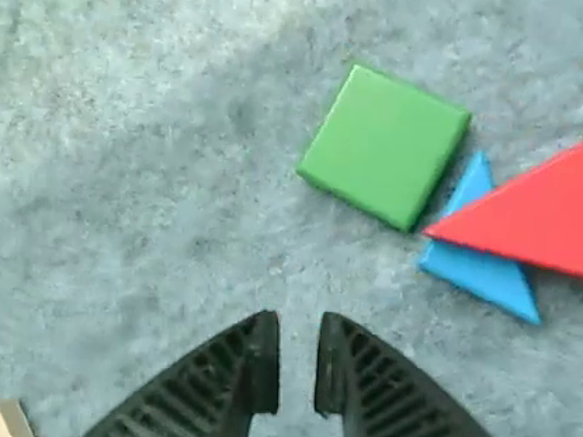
The green square @ <385, 145> is farther from the camera than the spot at pixel <218, 405> by three inches.
From where the picture was taken, the small blue triangle @ <482, 256> is about six inches away.
The spot at pixel <575, 332> has a depth from the camera of six inches.
The spot at pixel <51, 344> lies at roughly eight inches from the camera.
Measured from the camera, the spot at pixel <287, 179> is seven inches away.
The spot at pixel <59, 42> lies at roughly eight inches from the camera.
The spot at pixel <76, 398> lies at roughly eight inches from the camera.
